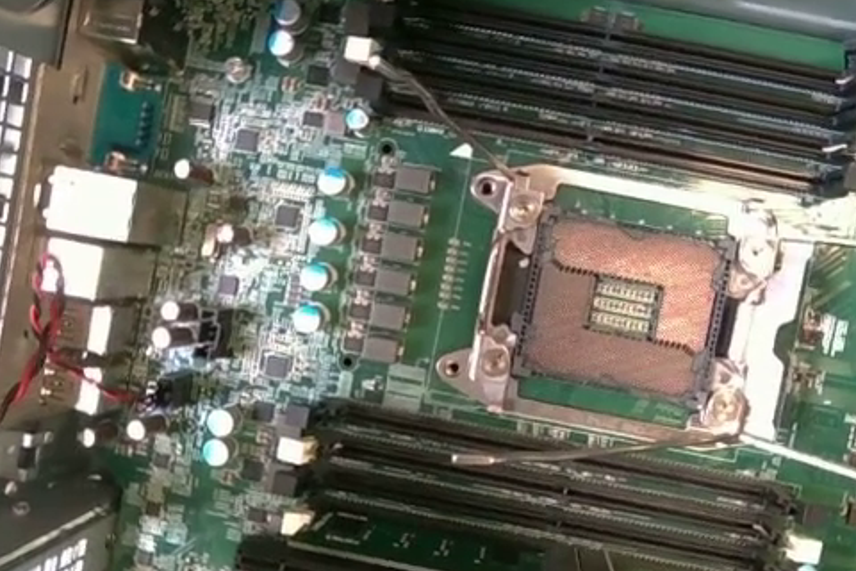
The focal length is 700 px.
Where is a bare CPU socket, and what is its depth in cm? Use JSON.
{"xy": [617, 309], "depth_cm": 21.4}
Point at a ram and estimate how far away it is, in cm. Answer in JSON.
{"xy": [546, 518], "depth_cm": 21.4}
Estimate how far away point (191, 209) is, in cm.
21.8
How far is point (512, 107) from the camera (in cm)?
21.3
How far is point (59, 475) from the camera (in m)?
0.21
